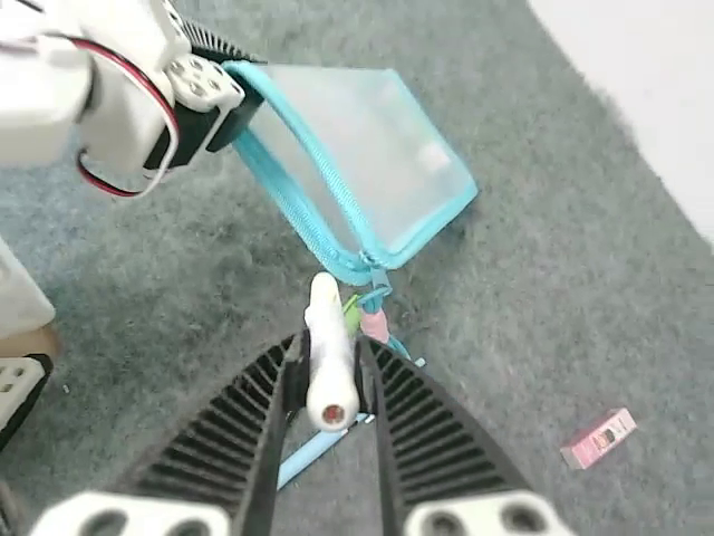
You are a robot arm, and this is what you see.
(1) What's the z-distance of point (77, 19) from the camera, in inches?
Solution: 6.4 inches
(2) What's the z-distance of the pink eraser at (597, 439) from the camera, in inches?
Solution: 14.6 inches
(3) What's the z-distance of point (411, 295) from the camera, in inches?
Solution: 14.6 inches
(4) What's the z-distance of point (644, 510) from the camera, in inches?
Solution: 14.5 inches
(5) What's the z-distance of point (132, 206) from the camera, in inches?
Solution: 13.1 inches
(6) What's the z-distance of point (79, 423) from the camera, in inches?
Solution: 11.3 inches
